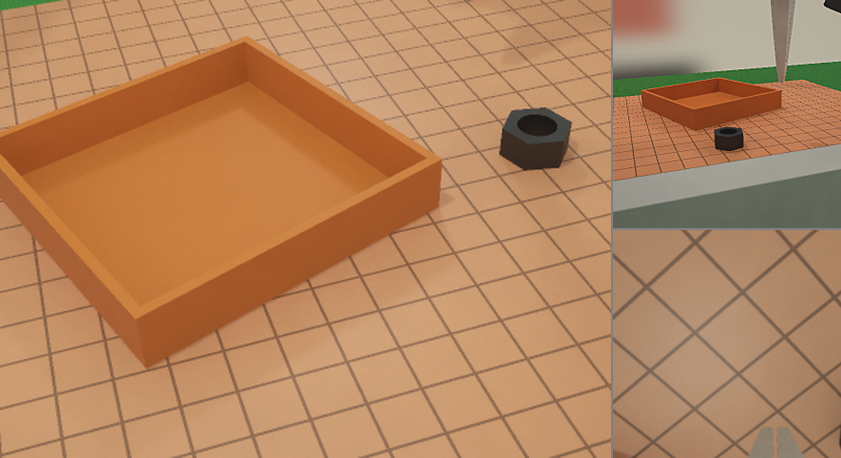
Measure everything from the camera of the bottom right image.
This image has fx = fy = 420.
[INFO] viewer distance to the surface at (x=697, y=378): 198 mm
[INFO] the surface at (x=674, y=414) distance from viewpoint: 207 mm
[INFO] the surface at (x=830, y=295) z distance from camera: 177 mm
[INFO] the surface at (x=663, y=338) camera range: 189 mm
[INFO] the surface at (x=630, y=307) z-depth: 184 mm
